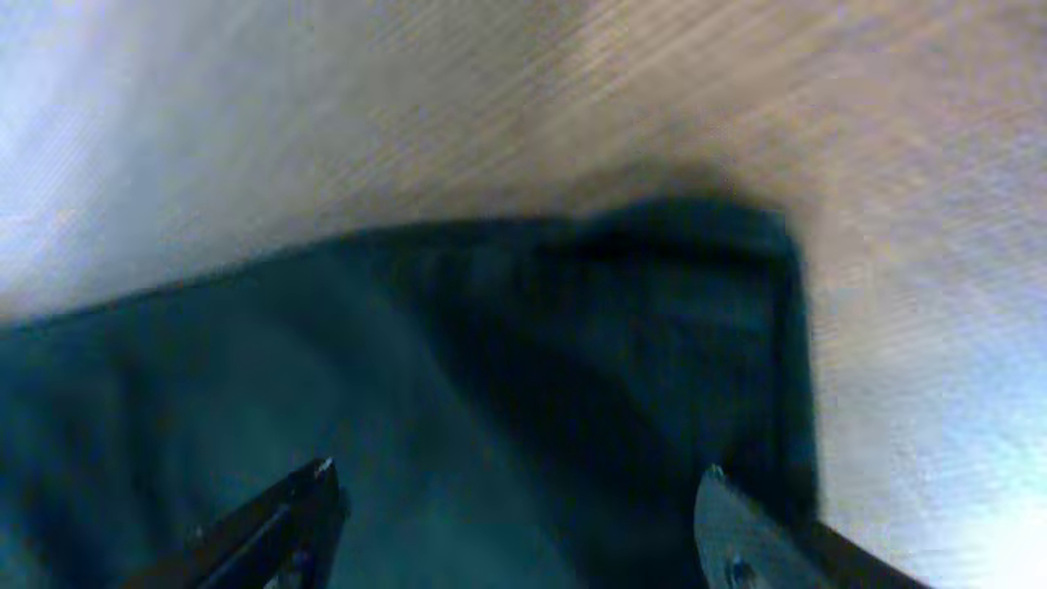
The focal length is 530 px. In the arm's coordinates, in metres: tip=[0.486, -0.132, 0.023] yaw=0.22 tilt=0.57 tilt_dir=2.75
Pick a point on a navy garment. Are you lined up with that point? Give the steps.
Navy garment: pixel (525, 367)
Spot straight below the gripper: (569, 442)
Offset right in the picture ≈ -0.011 m
Offset up in the picture ≈ 0.015 m
Picture right, in the arm's axes = (cos(yaw), sin(yaw)) = (cos(0.22), sin(0.22)) = (0.976, 0.218)
Picture up, in the arm's axes = (-sin(yaw), cos(yaw)) = (-0.218, 0.976)
Move = offset right · picture right + offset up · picture up = -0.011 · (0.976, 0.218) + 0.015 · (-0.218, 0.976) = (-0.014, 0.012) m
Goal = tip + move = (0.486, -0.132) + (-0.014, 0.012) = (0.472, -0.120) m
Distance to move = √((-0.014)² + 0.012²) = 0.018 m
Lined up (within 0.02 m)? 0.018 < 0.02, so yes
